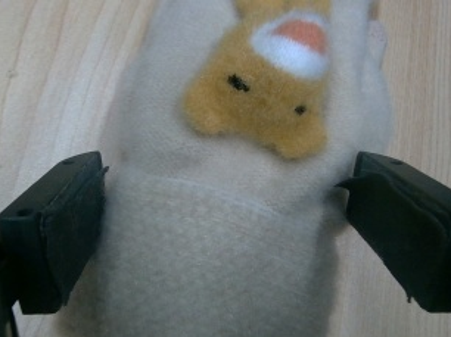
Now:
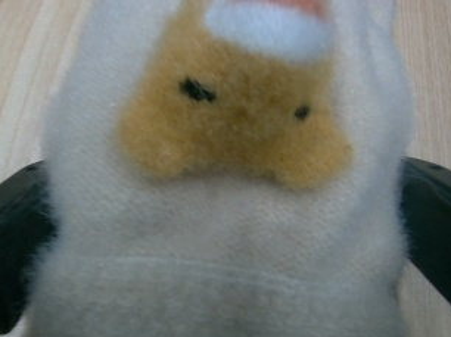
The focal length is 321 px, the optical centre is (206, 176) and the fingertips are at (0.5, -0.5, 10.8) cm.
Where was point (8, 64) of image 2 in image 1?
[86, 26]
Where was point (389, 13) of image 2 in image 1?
[381, 51]
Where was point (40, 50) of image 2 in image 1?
[112, 19]
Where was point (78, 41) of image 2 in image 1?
[147, 20]
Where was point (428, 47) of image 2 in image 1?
[410, 67]
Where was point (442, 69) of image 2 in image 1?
[417, 85]
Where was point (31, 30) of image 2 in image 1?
[105, 3]
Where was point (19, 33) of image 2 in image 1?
[96, 4]
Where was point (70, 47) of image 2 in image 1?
[137, 20]
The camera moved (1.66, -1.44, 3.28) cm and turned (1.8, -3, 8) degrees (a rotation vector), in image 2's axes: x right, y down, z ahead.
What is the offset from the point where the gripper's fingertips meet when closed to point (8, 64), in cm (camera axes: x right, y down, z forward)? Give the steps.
In image 1: (86, 26)
Lens distortion: small
Without the rotation = (86, 26) rotated by (-1.8, 3, -8) degrees = (88, 57)
Shift in x = 88 − 8 = 80 px
Pixels from centre = 88 − 206 = -118 px
Depth = (focal length × move right − pixels from centre × move ahead) ÷ shift = (321 × 1.66 − (-118) × 3.28) ÷ 80 = (532.86 − (-387.04)) ÷ 80 = 919.9 ÷ 80 = 11.5 cm
Right of the camera = (x − centre x) × depth ÷ focal length = (8 − 206) × 11.5 ÷ 321 = -7.1 cm
Down from the camera = (y − centre y) × depth ÷ focal length = (64 − 176) × 11.5 ÷ 321 = -4.0 cm
Offset = (right, down, depth) − fingertips = (-7.1, -4.0, 11.5) − (0.5, -0.5, 10.8) = (-7.6, -3.5, 0.7) cm
Would the fingertips close on that exact spot? no
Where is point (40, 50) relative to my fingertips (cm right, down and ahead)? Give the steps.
In image 1: (112, 19)
Lens distortion: small
Without the rotation = (112, 19) rotated by (-1.8, 3, -8) degrees = (112, 46)
Shift in x = 112 − 40 = 72 px
Pixels from centre = 112 − 206 = -94 px
Depth = (focal length × move right − pixels from centre × move ahead) ÷ shift = (321 × 1.66 − (-94) × 3.28) ÷ 72 = (532.86 − (-308.32)) ÷ 72 = 841.18 ÷ 72 = 11.7 cm
Right of the camera = (x − centre x) × depth ÷ focal length = (40 − 206) × 11.7 ÷ 321 = -6.1 cm
Down from the camera = (y − centre y) × depth ÷ focal length = (50 − 176) × 11.7 ÷ 321 = -4.6 cm
Offset = (right, down, depth) − fingertips = (-6.1, -4.6, 11.7) − (0.5, -0.5, 10.8) = (-6.6, -4.1, 0.9) cm
Would the fingertips close on that exact spot? no
